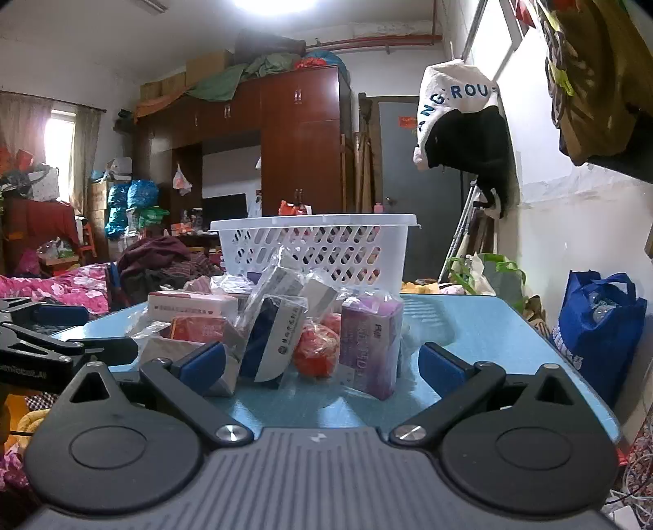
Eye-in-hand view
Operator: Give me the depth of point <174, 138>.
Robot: Around 117 in.
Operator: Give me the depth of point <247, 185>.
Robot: Around 129 in.
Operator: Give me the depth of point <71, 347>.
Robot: Around 5 in.
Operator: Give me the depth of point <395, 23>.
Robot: Around 96 in.
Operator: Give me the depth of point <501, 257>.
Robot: Around 37 in.
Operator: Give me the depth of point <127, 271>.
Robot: Around 52 in.
